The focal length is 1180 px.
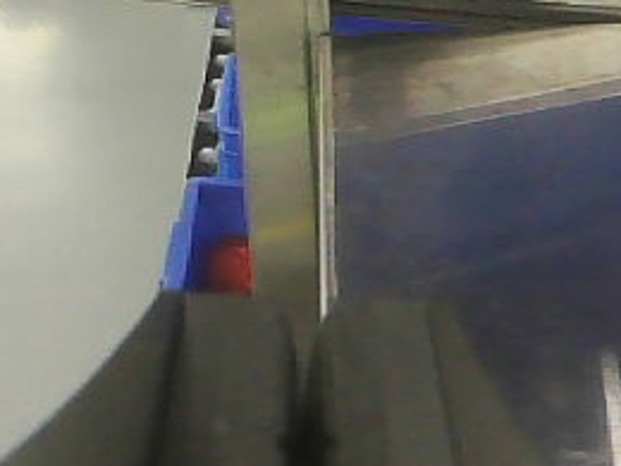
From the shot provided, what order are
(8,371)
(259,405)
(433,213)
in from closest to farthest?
(259,405) → (433,213) → (8,371)

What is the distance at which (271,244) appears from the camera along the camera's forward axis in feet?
2.478

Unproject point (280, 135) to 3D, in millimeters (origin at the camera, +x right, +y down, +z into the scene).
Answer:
(-19, -63, 757)

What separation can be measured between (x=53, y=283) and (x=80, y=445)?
6.325 feet

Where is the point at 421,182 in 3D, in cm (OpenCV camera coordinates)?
(5.0, -2.3, 53.6)

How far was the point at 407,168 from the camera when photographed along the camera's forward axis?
0.552 metres

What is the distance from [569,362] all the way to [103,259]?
1695 millimetres

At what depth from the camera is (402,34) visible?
75.5cm

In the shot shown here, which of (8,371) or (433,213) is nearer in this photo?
(433,213)

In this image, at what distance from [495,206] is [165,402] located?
16.69 inches

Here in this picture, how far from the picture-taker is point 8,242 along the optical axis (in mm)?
2110

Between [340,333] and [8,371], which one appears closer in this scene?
[340,333]

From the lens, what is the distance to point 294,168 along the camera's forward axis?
76.4 cm

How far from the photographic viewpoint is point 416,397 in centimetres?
9.6

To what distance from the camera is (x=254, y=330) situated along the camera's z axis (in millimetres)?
106

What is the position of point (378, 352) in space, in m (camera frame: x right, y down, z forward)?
(0.006, 0.010, 0.102)

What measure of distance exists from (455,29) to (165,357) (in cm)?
68.4

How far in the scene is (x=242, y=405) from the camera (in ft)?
0.318

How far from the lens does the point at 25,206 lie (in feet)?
7.377

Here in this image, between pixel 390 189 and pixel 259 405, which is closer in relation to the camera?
pixel 259 405

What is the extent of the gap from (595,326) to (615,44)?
346 mm

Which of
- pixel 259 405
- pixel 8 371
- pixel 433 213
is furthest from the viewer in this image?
pixel 8 371

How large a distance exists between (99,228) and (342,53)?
1.476m
